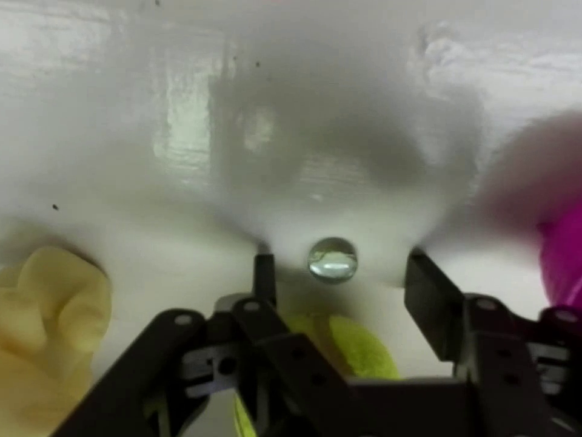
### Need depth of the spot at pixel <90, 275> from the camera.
16.3 cm from the camera.

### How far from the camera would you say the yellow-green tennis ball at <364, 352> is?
Somewhere near 15.4 cm.

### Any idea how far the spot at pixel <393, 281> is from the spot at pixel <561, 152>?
Around 7.1 cm, point to point.

